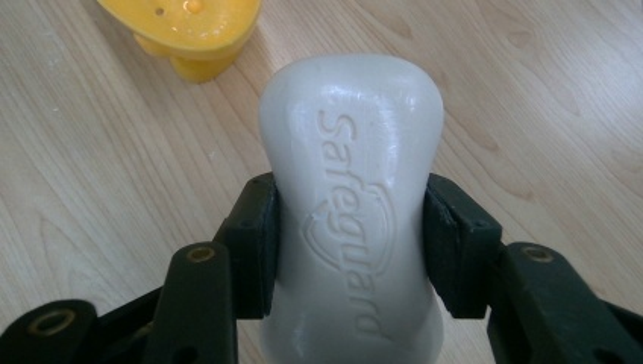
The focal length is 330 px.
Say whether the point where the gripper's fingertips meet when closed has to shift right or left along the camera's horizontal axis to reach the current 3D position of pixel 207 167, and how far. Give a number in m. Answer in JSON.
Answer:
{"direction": "left", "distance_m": 0.070}

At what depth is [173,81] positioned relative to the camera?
0.18 metres

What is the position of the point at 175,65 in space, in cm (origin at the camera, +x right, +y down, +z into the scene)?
(-7.4, -5.9, 16.7)

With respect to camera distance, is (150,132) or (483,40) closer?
(150,132)

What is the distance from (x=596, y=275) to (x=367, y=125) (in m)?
0.19

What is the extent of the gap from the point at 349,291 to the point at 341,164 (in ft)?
0.09

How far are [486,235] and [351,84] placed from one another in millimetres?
40

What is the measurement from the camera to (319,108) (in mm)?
66

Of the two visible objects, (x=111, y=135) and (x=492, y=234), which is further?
(x=111, y=135)

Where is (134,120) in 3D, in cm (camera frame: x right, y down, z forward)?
(-10.1, -3.3, 17.8)

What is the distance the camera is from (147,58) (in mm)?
184

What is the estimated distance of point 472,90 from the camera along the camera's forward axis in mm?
194

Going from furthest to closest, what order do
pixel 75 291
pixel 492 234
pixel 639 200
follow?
1. pixel 639 200
2. pixel 75 291
3. pixel 492 234

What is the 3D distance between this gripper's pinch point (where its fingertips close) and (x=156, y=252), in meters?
0.11

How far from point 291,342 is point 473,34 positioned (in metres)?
0.20

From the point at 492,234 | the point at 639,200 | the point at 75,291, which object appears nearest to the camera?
the point at 492,234

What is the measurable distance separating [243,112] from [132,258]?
9.5cm

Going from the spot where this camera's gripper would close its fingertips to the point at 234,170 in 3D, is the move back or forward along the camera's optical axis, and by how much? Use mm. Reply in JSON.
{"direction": "forward", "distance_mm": 65}

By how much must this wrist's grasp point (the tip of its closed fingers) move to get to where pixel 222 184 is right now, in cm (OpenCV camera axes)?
(-6.1, -0.5, 6.3)

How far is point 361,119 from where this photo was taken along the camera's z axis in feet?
0.22

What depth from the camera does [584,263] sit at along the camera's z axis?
0.18m

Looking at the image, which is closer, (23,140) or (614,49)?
(23,140)

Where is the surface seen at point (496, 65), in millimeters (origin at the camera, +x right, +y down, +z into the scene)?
(106, -70, 198)

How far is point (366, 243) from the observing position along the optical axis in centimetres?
6.8

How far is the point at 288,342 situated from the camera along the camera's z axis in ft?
0.24

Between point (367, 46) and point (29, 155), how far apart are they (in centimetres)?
19.3

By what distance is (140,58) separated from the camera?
0.603 feet
